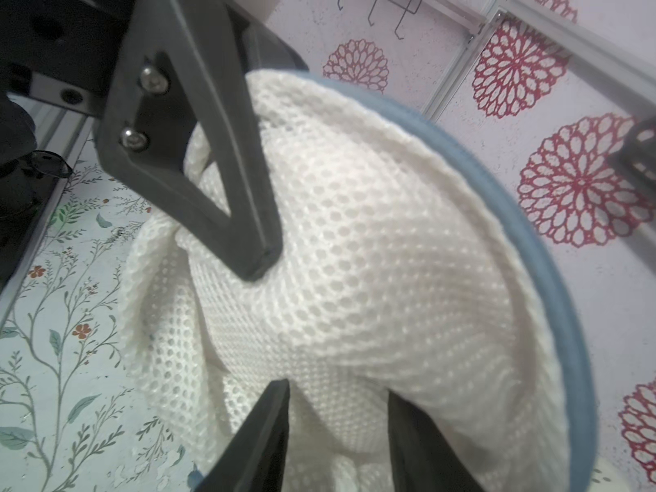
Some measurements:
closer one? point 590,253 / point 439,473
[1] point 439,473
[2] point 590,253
1
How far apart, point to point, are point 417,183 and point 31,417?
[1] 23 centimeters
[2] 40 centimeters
2
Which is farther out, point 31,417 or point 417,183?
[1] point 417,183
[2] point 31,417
2
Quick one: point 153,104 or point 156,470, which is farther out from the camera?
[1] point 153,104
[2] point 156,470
2
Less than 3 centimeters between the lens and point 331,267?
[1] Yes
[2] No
2
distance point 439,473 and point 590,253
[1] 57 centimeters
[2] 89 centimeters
1
